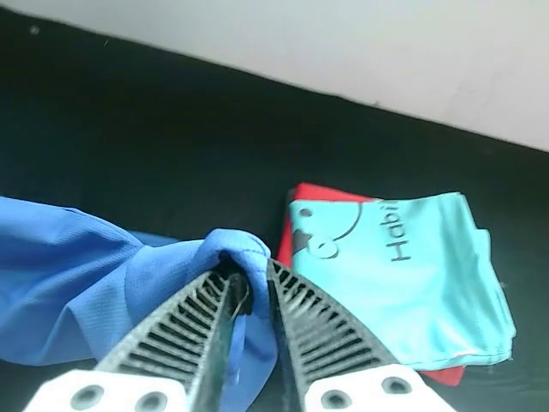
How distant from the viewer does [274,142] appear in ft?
1.453

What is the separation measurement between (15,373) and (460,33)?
1.745 ft

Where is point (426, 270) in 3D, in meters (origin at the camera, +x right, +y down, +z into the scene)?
(0.121, 0.054, 0.324)

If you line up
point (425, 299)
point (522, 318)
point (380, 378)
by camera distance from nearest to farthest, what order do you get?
point (380, 378)
point (425, 299)
point (522, 318)

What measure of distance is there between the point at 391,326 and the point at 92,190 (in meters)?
0.297

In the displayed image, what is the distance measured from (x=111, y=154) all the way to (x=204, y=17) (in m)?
0.193

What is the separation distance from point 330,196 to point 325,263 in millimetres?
76

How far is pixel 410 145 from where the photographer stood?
0.482 meters

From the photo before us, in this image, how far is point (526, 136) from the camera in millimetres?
517

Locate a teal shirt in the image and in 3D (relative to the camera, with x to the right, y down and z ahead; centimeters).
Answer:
(403, 283), at (9.9, 6.3, 31.5)

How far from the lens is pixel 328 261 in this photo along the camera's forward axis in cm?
31.4

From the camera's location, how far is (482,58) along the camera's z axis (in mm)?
451

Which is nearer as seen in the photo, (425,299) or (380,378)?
(380,378)

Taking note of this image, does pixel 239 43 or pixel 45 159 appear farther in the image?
pixel 239 43

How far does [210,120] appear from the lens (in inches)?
17.30

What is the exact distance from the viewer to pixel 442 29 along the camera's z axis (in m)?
0.431

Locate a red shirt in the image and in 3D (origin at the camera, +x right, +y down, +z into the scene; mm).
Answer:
(309, 196), at (26, -10, 361)

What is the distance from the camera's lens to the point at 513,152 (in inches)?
20.07

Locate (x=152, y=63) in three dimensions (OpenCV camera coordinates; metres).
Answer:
(-0.154, -0.170, 0.461)
